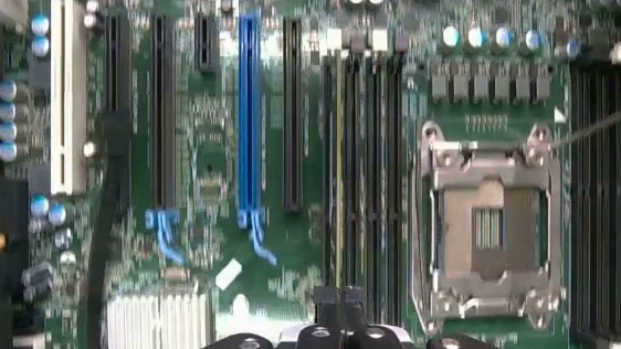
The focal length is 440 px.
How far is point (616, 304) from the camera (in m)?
0.215
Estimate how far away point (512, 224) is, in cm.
21.4
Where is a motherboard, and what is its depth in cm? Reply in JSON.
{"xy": [354, 104], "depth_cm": 20.9}
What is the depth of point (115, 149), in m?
0.181
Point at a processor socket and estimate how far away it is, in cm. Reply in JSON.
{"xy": [493, 261], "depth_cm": 21.2}
